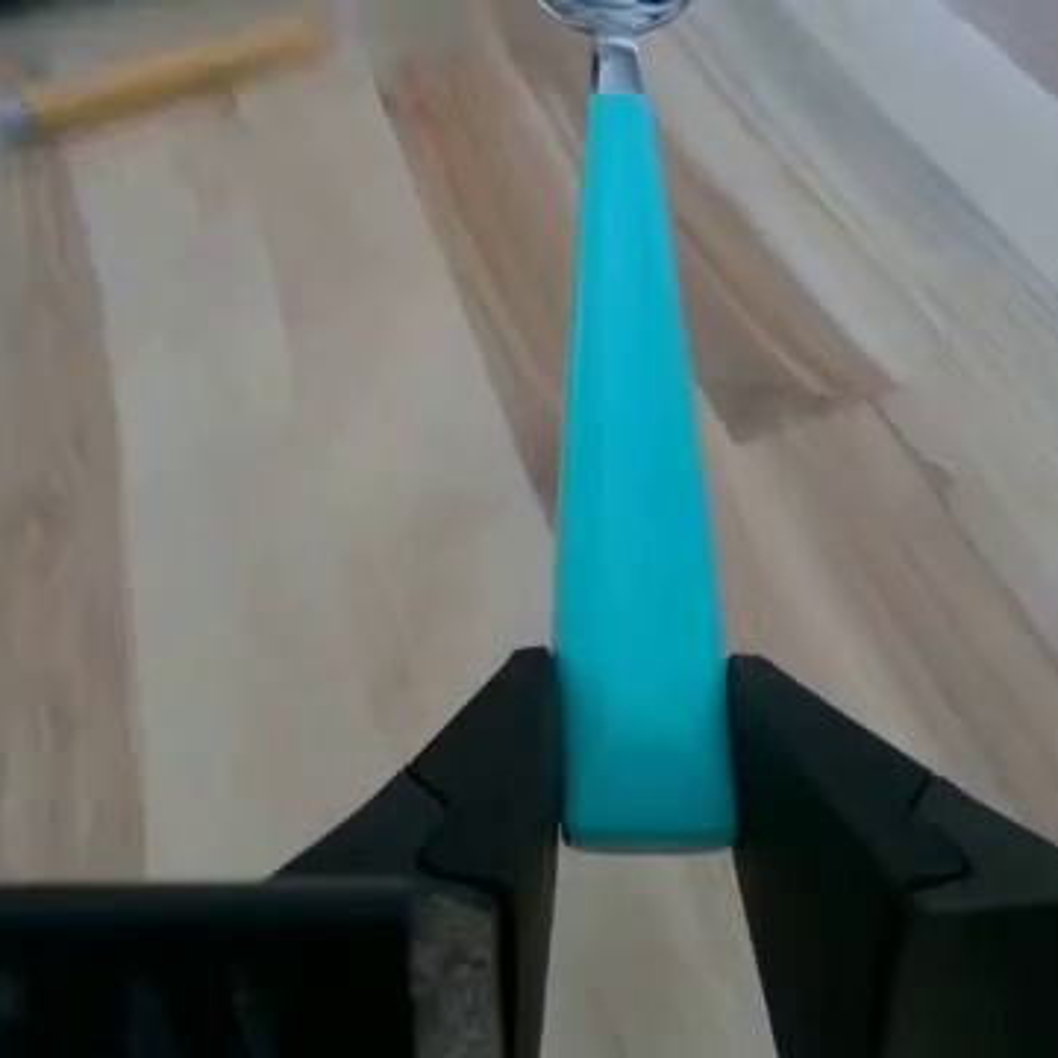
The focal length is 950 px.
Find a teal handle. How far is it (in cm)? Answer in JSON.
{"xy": [639, 603], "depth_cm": 10.2}
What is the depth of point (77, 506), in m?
0.21
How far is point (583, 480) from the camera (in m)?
0.11
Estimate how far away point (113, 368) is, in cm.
23.8
